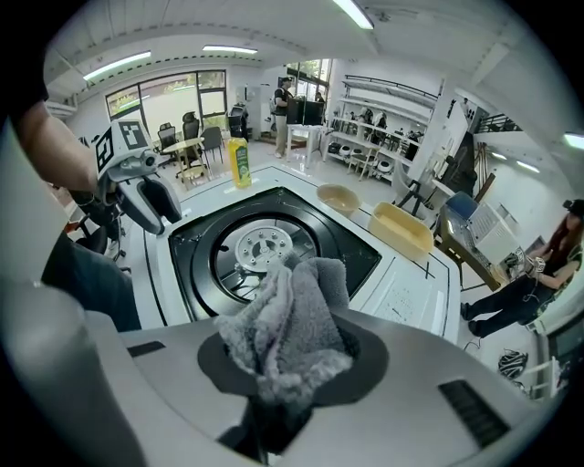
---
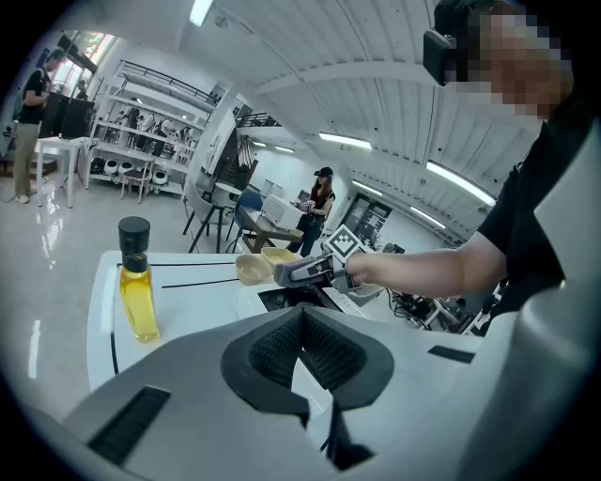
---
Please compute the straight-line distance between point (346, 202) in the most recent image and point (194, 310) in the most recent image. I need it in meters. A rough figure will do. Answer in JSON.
{"estimate_m": 6.1}
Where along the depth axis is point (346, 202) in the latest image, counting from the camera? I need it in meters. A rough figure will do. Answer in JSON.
{"estimate_m": 5.7}
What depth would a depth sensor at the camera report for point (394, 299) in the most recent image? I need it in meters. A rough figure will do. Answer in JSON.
{"estimate_m": 3.4}
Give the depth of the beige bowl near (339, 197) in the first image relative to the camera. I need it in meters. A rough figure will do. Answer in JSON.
{"estimate_m": 0.4}
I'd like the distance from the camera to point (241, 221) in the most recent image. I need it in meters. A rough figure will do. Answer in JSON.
{"estimate_m": 1.7}
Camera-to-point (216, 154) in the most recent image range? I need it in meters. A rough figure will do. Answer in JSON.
{"estimate_m": 4.4}
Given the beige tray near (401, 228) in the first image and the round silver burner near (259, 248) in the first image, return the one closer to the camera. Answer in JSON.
{"estimate": "round silver burner"}
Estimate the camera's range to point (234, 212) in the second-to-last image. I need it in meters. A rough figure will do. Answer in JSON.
{"estimate_m": 0.2}
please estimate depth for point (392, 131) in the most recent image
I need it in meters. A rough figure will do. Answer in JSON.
{"estimate_m": 2.0}
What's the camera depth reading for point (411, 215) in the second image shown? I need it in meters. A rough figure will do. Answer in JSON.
{"estimate_m": 4.7}
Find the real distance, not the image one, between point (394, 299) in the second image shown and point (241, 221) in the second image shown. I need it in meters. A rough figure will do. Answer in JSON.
{"estimate_m": 4.2}
